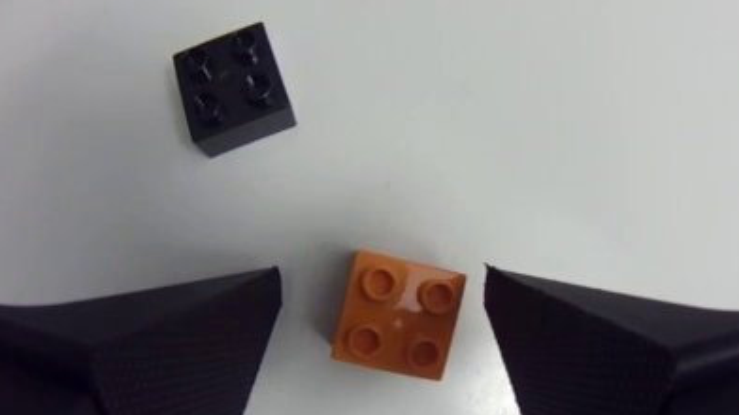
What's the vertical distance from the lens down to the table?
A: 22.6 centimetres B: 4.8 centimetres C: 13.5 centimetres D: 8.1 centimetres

C: 13.5 centimetres

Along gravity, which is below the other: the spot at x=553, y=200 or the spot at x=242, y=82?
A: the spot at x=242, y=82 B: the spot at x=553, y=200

B: the spot at x=553, y=200

